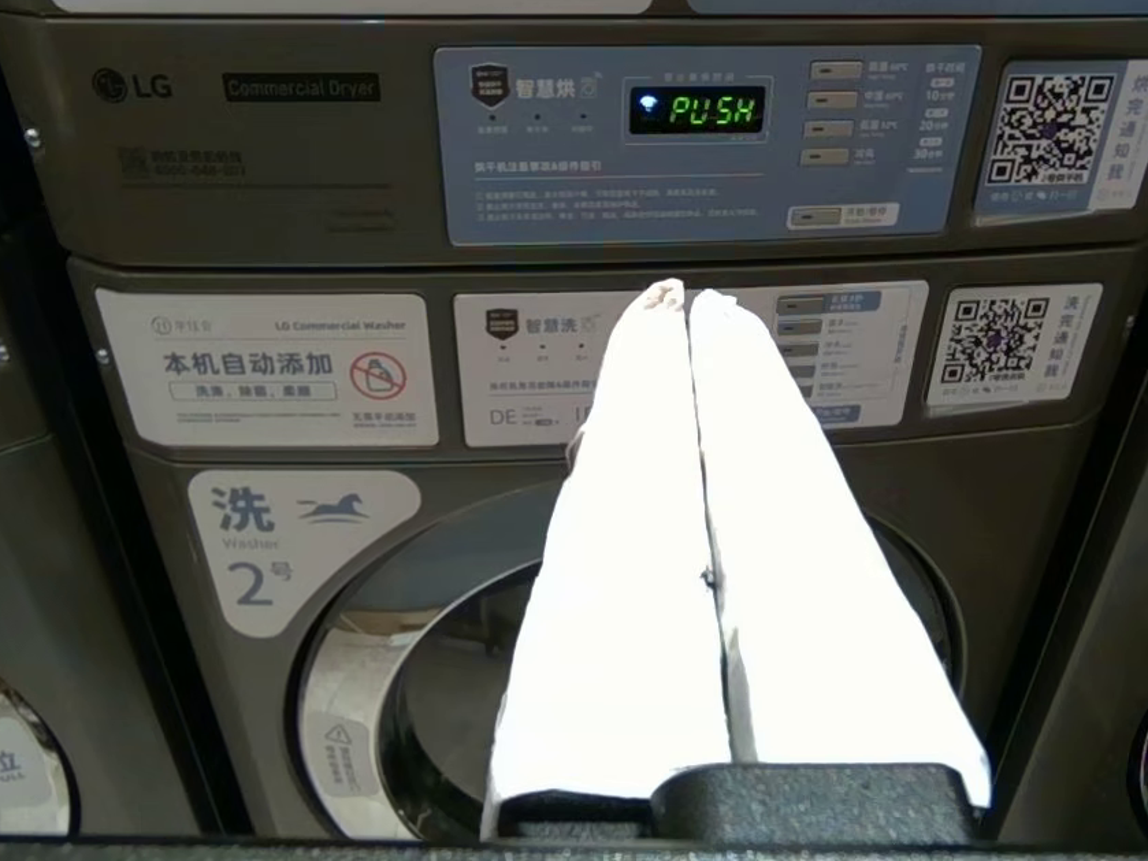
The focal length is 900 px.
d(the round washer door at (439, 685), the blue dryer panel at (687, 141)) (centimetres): 45.7
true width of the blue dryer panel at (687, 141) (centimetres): 10.4
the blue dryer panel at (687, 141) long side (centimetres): 28.0
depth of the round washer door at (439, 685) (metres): 0.693
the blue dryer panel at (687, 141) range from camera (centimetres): 47.0
